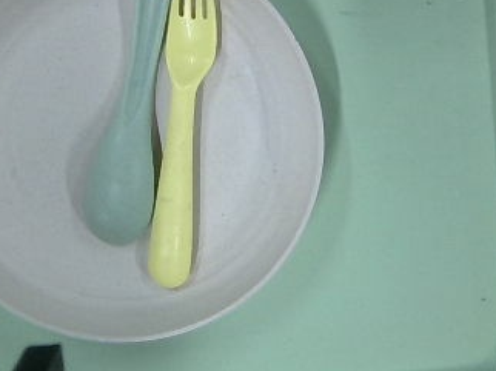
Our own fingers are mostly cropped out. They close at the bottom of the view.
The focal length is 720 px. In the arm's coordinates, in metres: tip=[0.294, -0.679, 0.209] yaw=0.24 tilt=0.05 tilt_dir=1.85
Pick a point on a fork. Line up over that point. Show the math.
Fork: at (193, 23)
Where the gripper would land: (253, 195)
Error right in the image ≈ -0.028 m
Error up in the image ≈ 0.087 m
Image right, in the arm's axes = (cos(yaw), sin(yaw)) = (cos(0.24), sin(0.24)) = (0.971, 0.238)
Image up, in the arm's axes = (-sin(yaw), cos(yaw)) = (-0.238, 0.971)
Move = error right * image right + error up * image up = -0.028 * (0.971, 0.238) + 0.087 * (-0.238, 0.971) = (-0.048, 0.078) m
New position = tip + move = (0.294, -0.679) + (-0.048, 0.078) = (0.246, -0.601) m
Distance to move = sqrt((-0.048)^2 + 0.078^2) = 0.092 m
Lined up already (within 0.02 m)? 0.092 >= 0.02, so no
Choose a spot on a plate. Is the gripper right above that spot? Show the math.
Plate: at (22, 71)
Where the gripper would land: (253, 195)
Error right in the image ≈ -0.114 m
Error up in the image ≈ 0.066 m
Image right, in the arm's axes = (cos(yaw), sin(yaw)) = (cos(0.24), sin(0.24)) = (0.971, 0.238)
Image up, in the arm's axes = (-sin(yaw), cos(yaw)) = (-0.238, 0.971)
Move = error right * image right + error up * image up = -0.114 * (0.971, 0.238) + 0.066 * (-0.238, 0.971) = (-0.126, 0.037) m
New position = tip + move = (0.294, -0.679) + (-0.126, 0.037) = (0.168, -0.642) m
Distance to move = sqrt((-0.126)^2 + 0.037^2) = 0.131 m
Lined up (within 0.02 m)? 0.131 >= 0.02, so no
